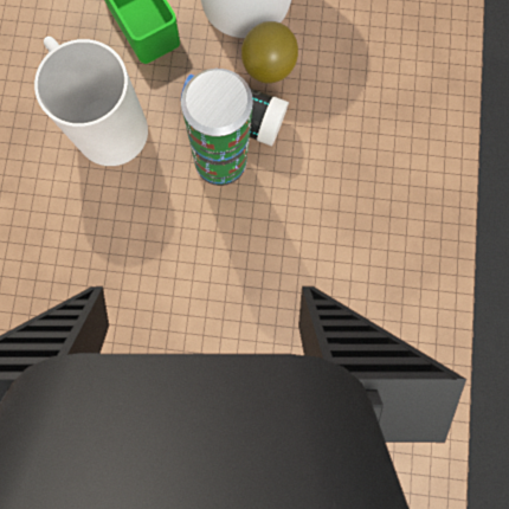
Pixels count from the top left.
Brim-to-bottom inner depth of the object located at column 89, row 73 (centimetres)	9.3 cm
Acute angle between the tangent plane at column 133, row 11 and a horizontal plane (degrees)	0°
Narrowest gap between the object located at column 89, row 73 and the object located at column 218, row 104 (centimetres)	5.3 cm
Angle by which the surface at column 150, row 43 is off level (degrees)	90°
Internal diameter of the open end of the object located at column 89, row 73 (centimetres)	7.2 cm
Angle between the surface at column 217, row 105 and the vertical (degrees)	90°
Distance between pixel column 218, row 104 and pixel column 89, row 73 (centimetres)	16.7 cm
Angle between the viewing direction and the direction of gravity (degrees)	9°
